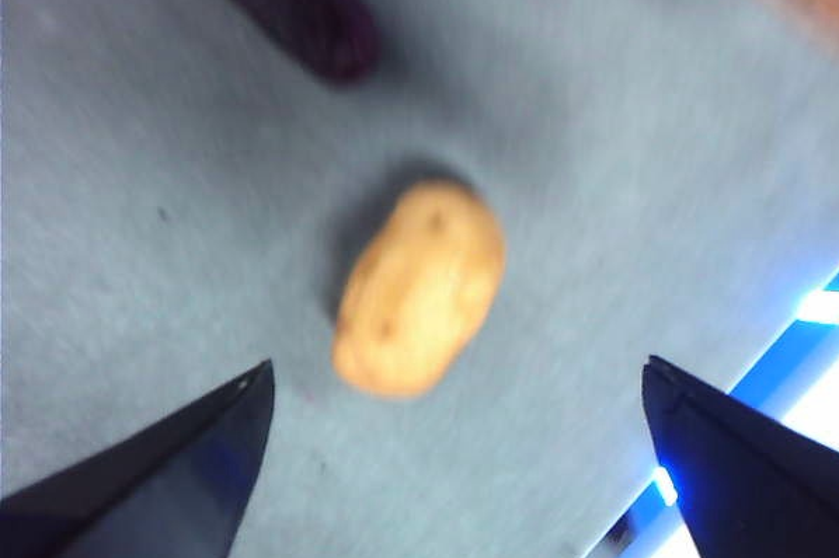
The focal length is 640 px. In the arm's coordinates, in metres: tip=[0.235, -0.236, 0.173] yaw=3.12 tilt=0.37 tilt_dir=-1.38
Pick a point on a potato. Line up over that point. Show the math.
Potato: pixel (418, 288)
Where the gripper would land: (484, 320)
Offset right in the picture ≈ -0.024 m
Offset up in the picture ≈ 0.013 m
Picture right, in the arm's axes = (cos(yaw), sin(yaw)) = (cos(3.12), sin(3.12)) = (-1.000, 0.022)
Picture up, in the arm's axes = (-sin(yaw), cos(yaw)) = (-0.022, -1.000)
Move = offset right · picture right + offset up · picture up = -0.024 · (-1.000, 0.022) + 0.013 · (-0.022, -1.000) = (0.024, -0.014) m
Target = tip + move = (0.235, -0.236) + (0.024, -0.014) = (0.259, -0.250) m
Length of the move = √(0.024² + (-0.014)²) = 0.028 m
Lined up before moving (within 0.02 m)? 0.028 ≥ 0.02, so no
